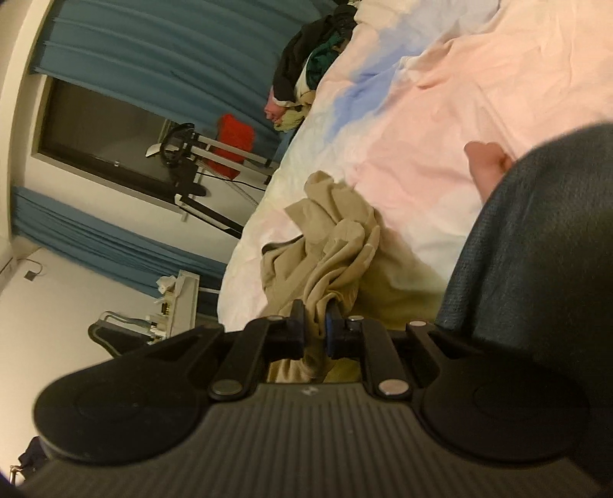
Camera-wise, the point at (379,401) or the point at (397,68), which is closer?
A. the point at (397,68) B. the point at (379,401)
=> B
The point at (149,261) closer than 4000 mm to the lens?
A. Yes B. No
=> A
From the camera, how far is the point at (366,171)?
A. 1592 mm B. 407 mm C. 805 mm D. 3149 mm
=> B
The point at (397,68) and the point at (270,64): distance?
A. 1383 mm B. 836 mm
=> A
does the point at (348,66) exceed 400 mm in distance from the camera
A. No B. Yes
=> B
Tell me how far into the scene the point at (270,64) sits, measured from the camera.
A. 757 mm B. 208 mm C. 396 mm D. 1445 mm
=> D
